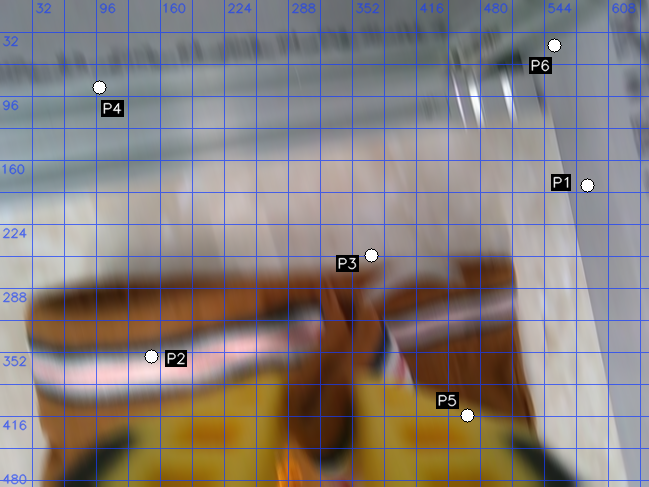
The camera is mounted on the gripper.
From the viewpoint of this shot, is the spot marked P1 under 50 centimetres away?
yes
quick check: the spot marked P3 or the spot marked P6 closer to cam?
Checking the spot marked P3 against the spot marked P6, the one with less depth is the spot marked P3.
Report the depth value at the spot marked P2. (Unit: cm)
The estimated depth of the spot marked P2 from the camera is 13 centimetres.
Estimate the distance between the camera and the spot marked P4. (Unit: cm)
The distance between the lens and the spot marked P4 is 19 centimetres.
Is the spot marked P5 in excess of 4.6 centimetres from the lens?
yes
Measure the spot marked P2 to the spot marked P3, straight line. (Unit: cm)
distance from the spot marked P2 to the spot marked P3 is roughly 12 centimetres
